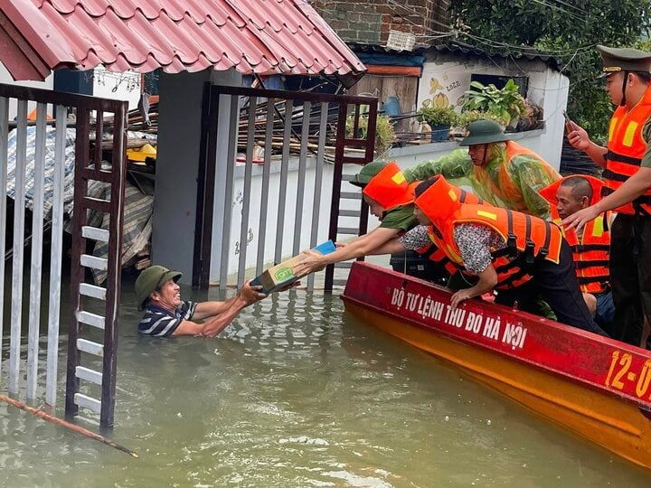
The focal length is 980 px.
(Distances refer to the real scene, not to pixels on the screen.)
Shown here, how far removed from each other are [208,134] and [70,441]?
4475mm

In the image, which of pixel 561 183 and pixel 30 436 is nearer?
pixel 30 436

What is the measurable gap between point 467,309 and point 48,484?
3524 mm

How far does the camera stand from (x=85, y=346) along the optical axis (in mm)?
5809

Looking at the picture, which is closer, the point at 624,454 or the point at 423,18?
the point at 624,454

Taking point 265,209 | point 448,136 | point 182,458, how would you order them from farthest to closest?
point 448,136, point 265,209, point 182,458

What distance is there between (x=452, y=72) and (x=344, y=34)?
213 cm

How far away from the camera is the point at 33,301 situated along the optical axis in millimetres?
5953

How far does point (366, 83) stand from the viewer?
658 inches

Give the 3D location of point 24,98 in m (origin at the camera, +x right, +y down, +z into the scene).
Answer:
(-1.76, -0.86, 5.72)

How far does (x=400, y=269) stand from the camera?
9.20 metres

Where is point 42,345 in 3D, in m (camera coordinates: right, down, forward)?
(-2.25, 0.81, 7.75)

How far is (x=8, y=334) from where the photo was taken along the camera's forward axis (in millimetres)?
7727

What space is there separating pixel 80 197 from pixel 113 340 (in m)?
0.86

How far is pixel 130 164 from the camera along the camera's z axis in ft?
34.5

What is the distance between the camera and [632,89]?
6.95 metres

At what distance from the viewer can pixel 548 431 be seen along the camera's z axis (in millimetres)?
6648

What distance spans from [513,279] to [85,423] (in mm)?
3222

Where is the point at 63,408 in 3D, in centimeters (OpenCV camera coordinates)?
(-168, 106, 625)

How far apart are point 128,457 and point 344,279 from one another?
17.7 ft

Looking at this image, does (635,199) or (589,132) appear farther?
(589,132)

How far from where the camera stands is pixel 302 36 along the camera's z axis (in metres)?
8.78

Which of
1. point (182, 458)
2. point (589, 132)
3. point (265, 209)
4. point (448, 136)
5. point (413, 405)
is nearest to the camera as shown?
point (182, 458)
